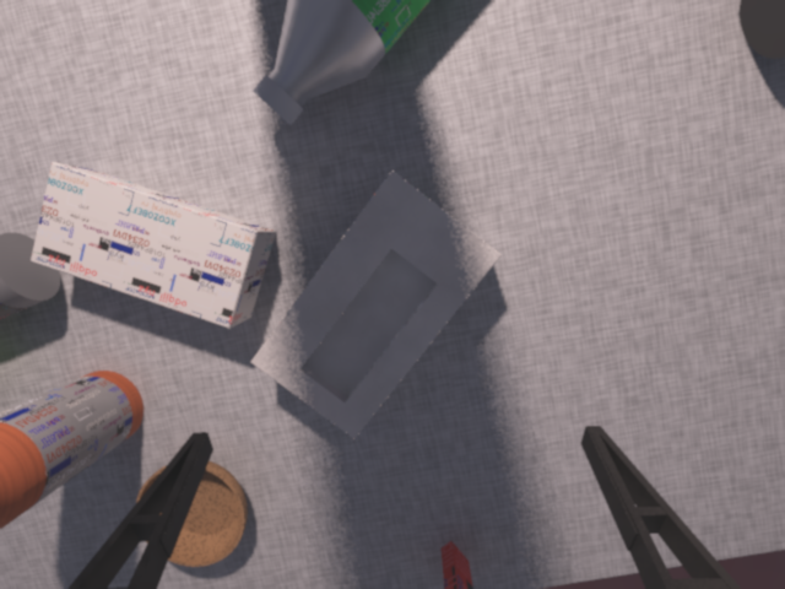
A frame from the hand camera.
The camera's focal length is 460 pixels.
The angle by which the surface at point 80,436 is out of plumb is 0 deg.
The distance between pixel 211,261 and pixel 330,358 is 4.0 inches.
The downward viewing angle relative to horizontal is 82 deg.
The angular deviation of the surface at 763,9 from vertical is 0 deg.
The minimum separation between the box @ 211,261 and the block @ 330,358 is 1.0 inches.
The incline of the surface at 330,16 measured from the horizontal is 10 deg.
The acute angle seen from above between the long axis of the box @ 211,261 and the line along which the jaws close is 19 deg.
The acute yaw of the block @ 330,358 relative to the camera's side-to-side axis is 53 deg.
